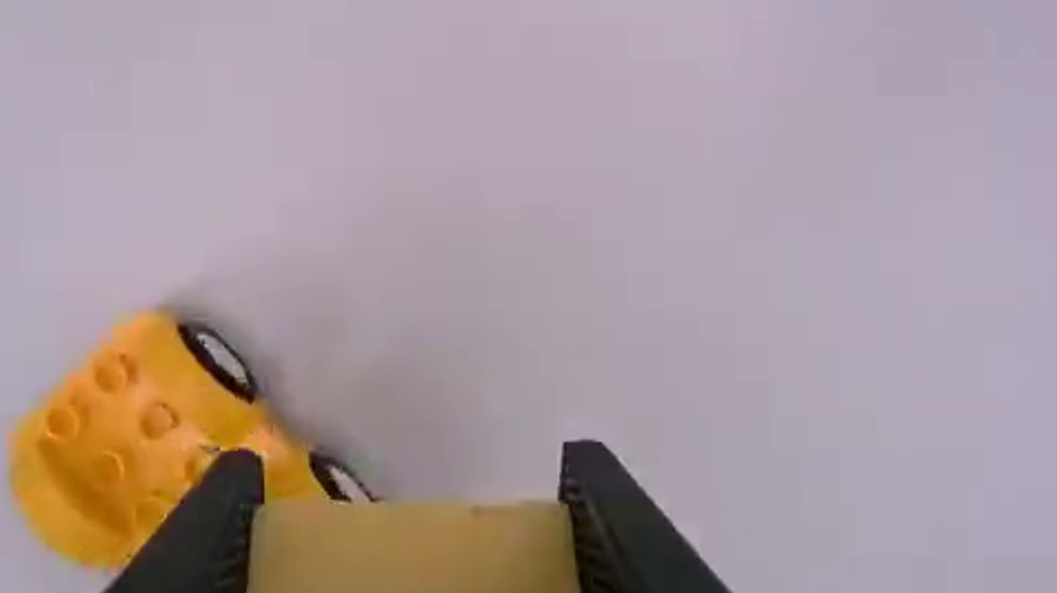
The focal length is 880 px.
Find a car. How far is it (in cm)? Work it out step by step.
Location: (132, 431)
Opposite edges: (85, 563), (261, 396)
Size in the image = √((261 - 85)² + (563 - 396)²) = 243 px
Actual size ≈ 5.6 cm
Depth = focal length · actual size / size in the image = 880 · 5.6 / 243 = 20.3 cm
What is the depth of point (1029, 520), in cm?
23.6
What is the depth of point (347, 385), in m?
0.237
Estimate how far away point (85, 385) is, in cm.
21.5
